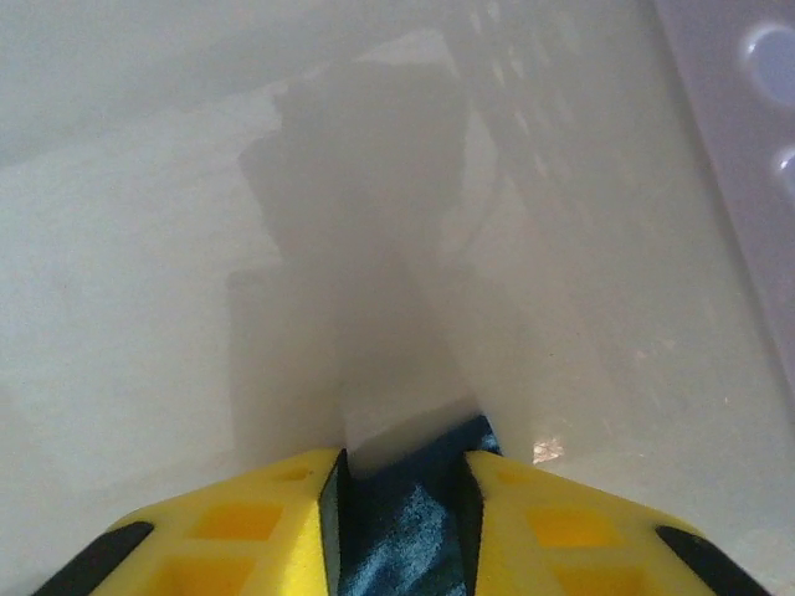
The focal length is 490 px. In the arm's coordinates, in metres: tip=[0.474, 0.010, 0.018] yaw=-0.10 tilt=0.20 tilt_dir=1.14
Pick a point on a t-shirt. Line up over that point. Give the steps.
T-shirt: pixel (403, 527)
Spot straight below the gripper: (402, 472)
Gap right in the image ~ 0.001 m
Gap up in the image ~ -0.009 m
Image right, in the arm's axes = (cos(yaw), sin(yaw)) = (cos(-0.10), sin(-0.10)) = (0.995, -0.100)
Image up, in the arm's axes = (-sin(yaw), cos(yaw)) = (0.100, 0.995)
Move = gap right * image right + gap up * image up = 0.001 * (0.995, -0.100) + (-0.009) * (0.100, 0.995) = (0.000, -0.009) m
Goal = tip + move = (0.474, 0.010) + (0.000, -0.009) = (0.474, 0.001) m
Distance to move = sqrt(0.000**2 + (-0.009)**2) = 0.009 m
Lined up to begin with (within 0.02 m)? 0.009 < 0.02, so yes
